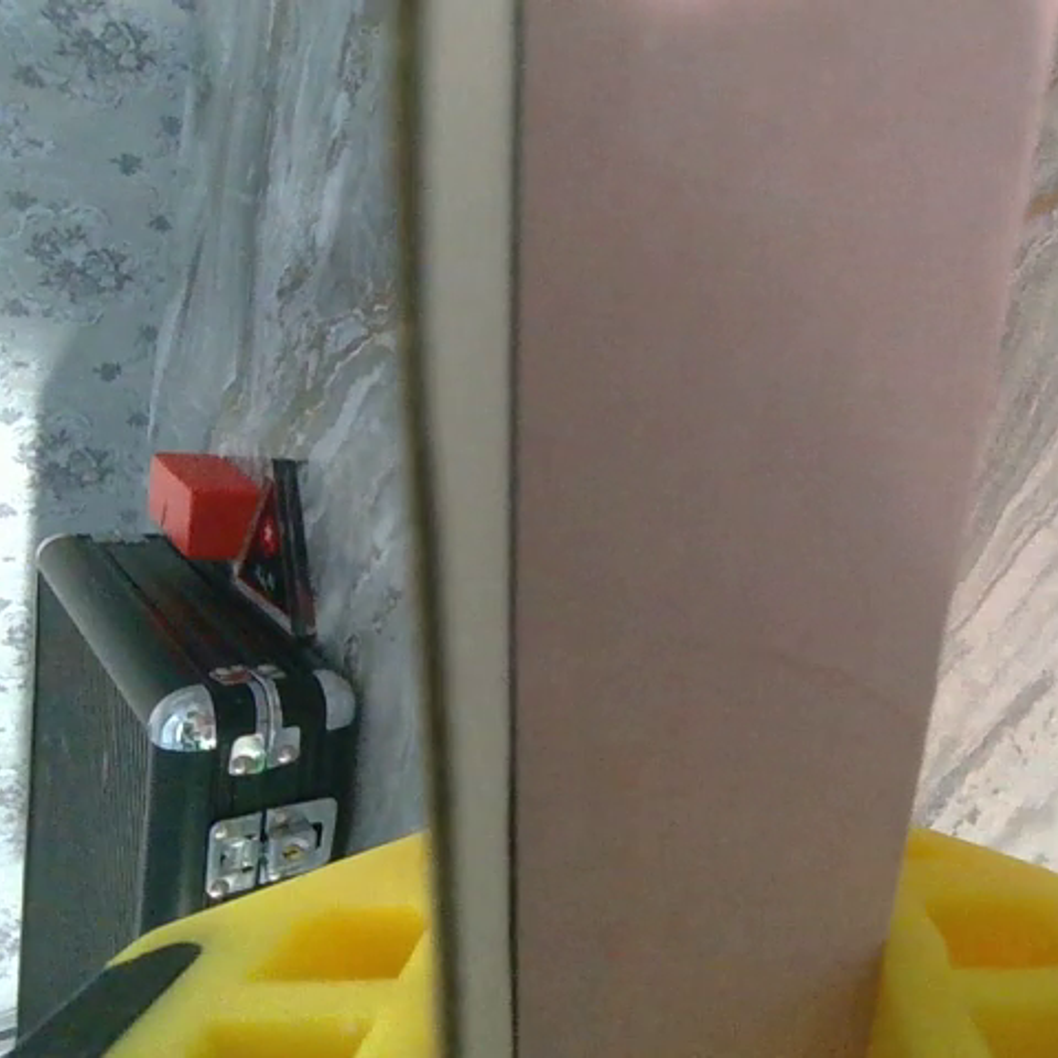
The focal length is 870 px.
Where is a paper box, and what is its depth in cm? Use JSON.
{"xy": [754, 508], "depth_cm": 5.0}
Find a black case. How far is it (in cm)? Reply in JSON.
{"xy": [139, 706], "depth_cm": 27.0}
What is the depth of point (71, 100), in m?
0.439
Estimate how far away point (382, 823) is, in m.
0.296
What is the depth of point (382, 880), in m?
0.073
